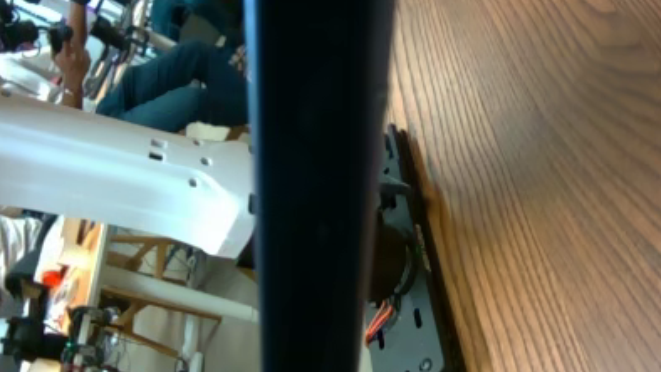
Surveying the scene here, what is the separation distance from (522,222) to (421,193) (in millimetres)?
115

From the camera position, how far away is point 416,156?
20.20 inches

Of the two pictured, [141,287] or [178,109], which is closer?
[141,287]

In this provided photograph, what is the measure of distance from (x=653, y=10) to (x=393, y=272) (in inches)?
10.00

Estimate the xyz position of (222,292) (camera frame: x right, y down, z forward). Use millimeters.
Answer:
(-574, 565, 2876)

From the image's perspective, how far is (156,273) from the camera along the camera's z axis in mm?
3297

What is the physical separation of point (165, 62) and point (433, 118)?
2305 mm

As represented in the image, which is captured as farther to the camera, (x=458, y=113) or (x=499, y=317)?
(x=458, y=113)

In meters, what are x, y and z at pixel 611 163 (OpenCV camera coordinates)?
(0.180, -0.015, 0.348)

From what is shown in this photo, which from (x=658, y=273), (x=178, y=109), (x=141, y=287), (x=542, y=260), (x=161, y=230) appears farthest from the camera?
(x=178, y=109)

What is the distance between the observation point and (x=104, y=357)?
1.537 m

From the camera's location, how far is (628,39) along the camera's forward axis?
14.68 inches

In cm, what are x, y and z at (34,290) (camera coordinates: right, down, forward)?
(-110.4, 39.1, 200.4)

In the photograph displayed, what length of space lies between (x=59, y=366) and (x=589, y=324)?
1586 millimetres

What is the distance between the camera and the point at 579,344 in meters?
0.321

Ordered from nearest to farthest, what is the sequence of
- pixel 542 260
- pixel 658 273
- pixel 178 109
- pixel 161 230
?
pixel 658 273 < pixel 161 230 < pixel 542 260 < pixel 178 109

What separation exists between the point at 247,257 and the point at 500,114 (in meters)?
0.237

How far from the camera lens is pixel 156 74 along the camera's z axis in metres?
2.578

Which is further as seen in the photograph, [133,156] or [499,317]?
[499,317]

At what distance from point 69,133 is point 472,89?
0.331 m

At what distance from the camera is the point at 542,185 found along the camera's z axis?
0.386 metres

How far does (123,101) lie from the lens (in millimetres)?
2581

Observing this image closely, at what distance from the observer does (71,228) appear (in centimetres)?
198.6
